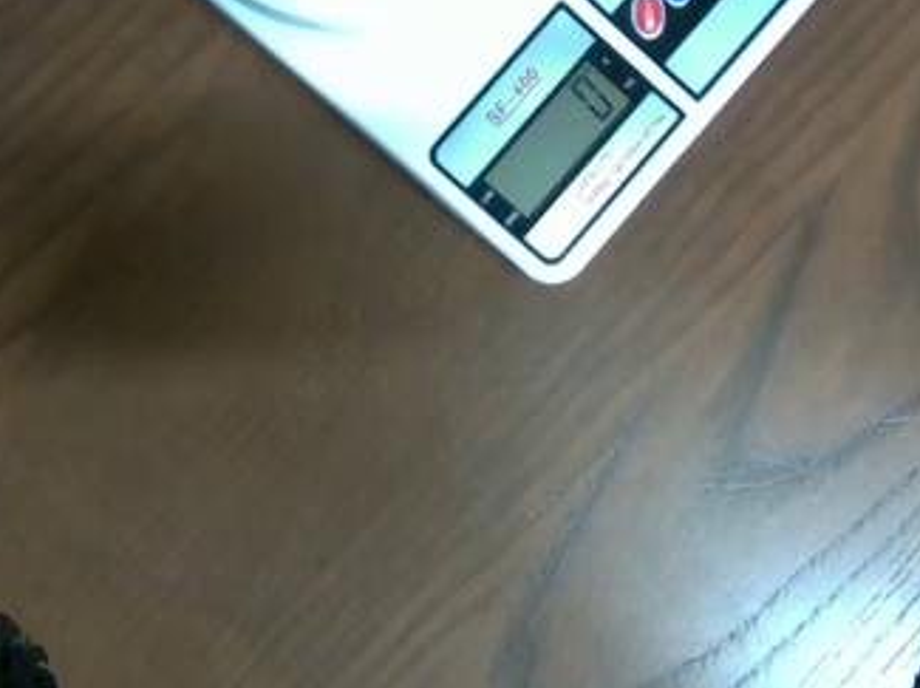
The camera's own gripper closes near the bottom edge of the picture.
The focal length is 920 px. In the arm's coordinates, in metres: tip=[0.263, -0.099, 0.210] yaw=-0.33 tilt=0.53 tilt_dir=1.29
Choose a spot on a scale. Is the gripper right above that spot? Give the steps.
Scale: at (530, 35)
Going straight down, the gripper lands at: (499, 507)
Gap right in the image ≈ 0.009 m
Gap up in the image ≈ 0.153 m
Image right, in the arm's axes = (cos(yaw), sin(yaw)) = (cos(-0.33), sin(-0.33)) = (0.946, -0.324)
Image up, in the arm's axes = (-sin(yaw), cos(yaw)) = (0.324, 0.946)
Move = gap right × image right + gap up × image up = 0.009 × (0.946, -0.324) + 0.153 × (0.324, 0.946) = (0.058, 0.142) m
Target = tip + move = (0.263, -0.099) + (0.058, 0.142) = (0.321, 0.043) m
Length of the move = √(0.058² + 0.142²) = 0.153 m
Lined up (within 0.02 m)? 0.153 ≥ 0.02, so no
